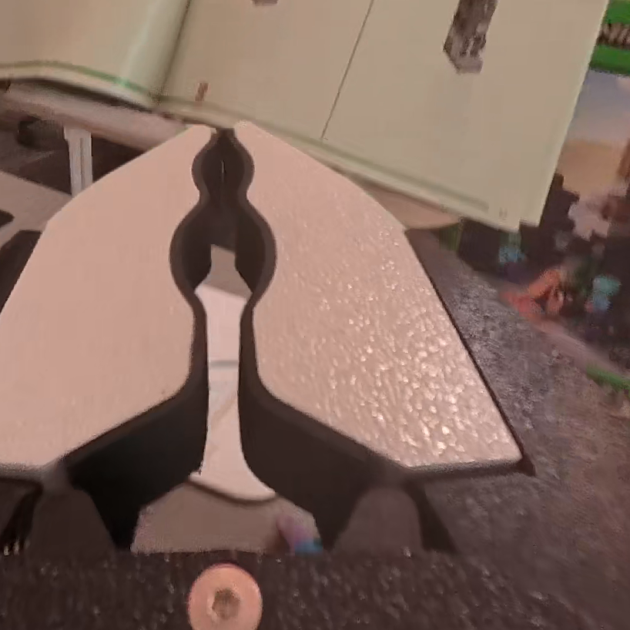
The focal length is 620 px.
Which object, the point at column 343, row 265 or the point at column 228, row 538, has more distance to the camera? Tell me briefly.

Farther: the point at column 228, row 538

What's the distance from my viewpoint to the point at column 143, row 112? Tell me briefly.

Estimated at 29 cm.

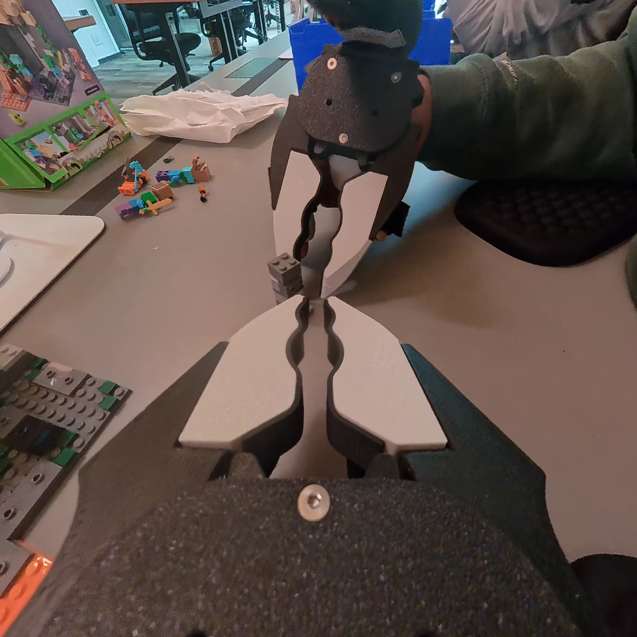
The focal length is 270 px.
Which object, the point at column 147, row 224 or the point at column 479, row 76, has more distance to the camera? Tell me briefly.

Farther: the point at column 147, row 224

What's the distance from my viewpoint to the blue bin seen at column 303, row 51? Tell me briefly.

Estimated at 49 cm.

